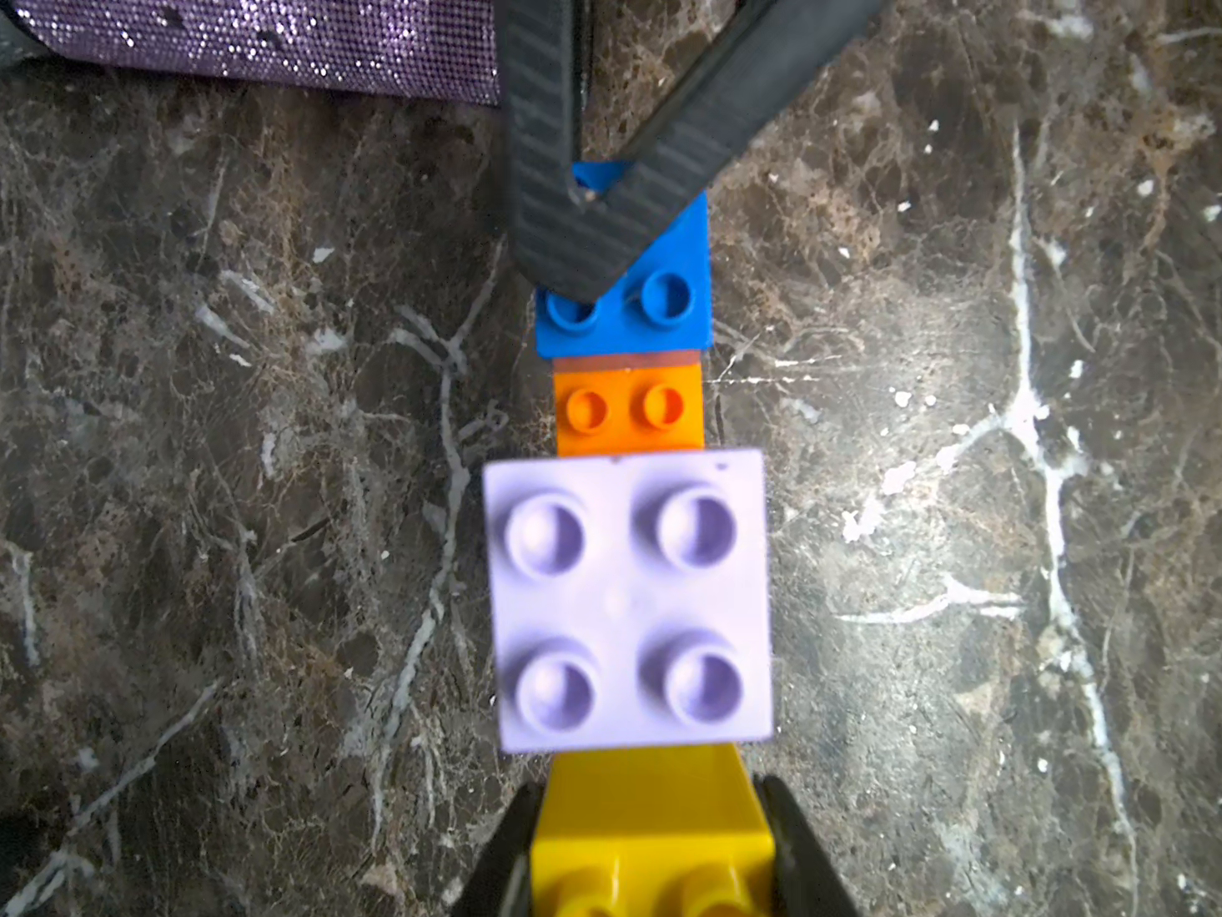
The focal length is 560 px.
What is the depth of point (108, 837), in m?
0.23
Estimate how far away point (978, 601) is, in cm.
21.9
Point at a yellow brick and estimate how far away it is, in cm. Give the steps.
Position in the image: (651, 843)
Edge pixels: (532, 867), (773, 859)
Size in pixels = sqrt((773 - 532)^2 + (867 - 859)^2) = 241 px
True size ≈ 3.1 cm
Distance = focal length * true size / size in pixels = 560 * 3.1 / 241 = 7.2 cm
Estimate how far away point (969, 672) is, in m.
0.22
